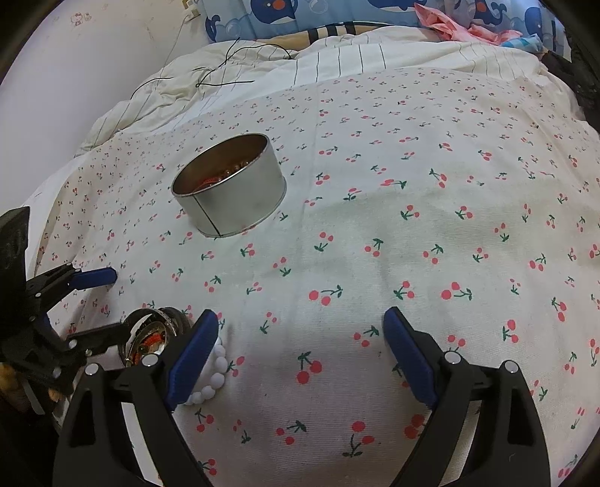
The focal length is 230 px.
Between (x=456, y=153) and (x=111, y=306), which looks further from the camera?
(x=111, y=306)

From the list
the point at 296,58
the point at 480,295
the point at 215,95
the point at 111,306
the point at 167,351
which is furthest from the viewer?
the point at 296,58

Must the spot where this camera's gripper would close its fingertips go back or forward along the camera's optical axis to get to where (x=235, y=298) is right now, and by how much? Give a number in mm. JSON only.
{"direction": "forward", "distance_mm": 20}

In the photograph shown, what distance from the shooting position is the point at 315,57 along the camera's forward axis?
435 millimetres

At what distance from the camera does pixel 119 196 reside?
1.032ft

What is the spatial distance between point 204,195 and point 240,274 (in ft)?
0.21

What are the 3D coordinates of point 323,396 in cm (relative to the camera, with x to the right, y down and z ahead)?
(1.1, 7.0, 9.6)

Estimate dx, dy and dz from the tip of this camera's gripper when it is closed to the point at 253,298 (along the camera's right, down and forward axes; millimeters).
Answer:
(-32, -6, 15)

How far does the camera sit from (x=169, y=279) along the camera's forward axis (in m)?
0.17

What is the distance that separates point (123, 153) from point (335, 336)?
0.65 m

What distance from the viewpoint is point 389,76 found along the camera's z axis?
29.5cm

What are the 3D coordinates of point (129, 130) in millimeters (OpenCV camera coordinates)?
(-547, -386, 506)

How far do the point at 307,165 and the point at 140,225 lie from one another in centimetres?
21.1

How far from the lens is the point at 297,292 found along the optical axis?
13.7 centimetres

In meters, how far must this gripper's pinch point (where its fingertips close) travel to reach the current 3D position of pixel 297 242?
0.05

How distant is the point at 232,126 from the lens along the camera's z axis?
0.33 m

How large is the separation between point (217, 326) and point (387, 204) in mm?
124

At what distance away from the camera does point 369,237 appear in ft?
0.46

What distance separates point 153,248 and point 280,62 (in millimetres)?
703

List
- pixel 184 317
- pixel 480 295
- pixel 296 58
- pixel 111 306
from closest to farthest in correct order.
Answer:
1. pixel 480 295
2. pixel 184 317
3. pixel 111 306
4. pixel 296 58

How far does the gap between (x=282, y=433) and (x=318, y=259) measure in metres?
0.10

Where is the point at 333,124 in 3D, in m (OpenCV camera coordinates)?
(0.039, -0.153, 0.245)

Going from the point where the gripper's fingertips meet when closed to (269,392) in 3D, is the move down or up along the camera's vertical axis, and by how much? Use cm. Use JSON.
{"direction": "down", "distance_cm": 3.8}

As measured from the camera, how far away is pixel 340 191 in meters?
0.17

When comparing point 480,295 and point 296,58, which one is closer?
point 480,295

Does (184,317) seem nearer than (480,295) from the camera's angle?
No

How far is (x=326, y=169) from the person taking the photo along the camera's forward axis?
0.19 metres
